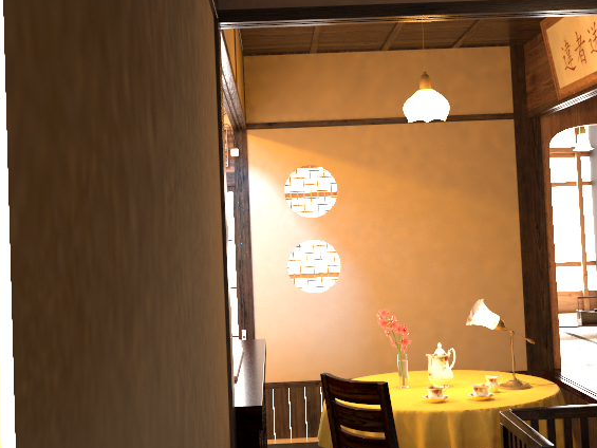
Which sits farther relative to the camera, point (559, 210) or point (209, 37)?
point (559, 210)

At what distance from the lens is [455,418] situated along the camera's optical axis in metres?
4.77

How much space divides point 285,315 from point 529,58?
2793 mm

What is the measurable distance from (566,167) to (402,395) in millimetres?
11705

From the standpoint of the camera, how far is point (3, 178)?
3.59m

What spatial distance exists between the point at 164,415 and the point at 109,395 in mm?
497

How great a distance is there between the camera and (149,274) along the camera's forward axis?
4.54 feet

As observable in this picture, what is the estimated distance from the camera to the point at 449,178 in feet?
24.5

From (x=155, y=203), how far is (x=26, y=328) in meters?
0.81

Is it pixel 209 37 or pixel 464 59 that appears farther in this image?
pixel 464 59

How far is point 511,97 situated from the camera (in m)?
7.49

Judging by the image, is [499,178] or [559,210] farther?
[559,210]

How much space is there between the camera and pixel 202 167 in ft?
8.40

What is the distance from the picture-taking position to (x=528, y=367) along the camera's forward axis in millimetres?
7476

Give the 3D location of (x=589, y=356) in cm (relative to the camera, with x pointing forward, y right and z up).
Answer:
(807, 248, -113)

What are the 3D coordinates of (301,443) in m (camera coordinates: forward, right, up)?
(7.23, 0.02, -1.67)

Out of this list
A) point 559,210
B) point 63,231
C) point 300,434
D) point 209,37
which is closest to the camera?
point 63,231

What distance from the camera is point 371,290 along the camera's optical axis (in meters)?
7.45

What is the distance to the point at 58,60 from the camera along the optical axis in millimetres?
825

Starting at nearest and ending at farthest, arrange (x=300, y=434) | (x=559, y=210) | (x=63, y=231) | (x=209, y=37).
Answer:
(x=63, y=231) < (x=209, y=37) < (x=300, y=434) < (x=559, y=210)

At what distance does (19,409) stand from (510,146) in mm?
7120

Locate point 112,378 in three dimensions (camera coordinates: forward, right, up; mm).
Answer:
(1044, -206, -171)

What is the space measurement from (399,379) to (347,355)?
196cm
